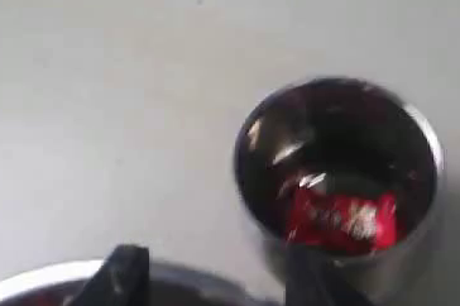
**how far to the red candy at (341, 220) from the fingertips**
11.9 cm in a straight line.

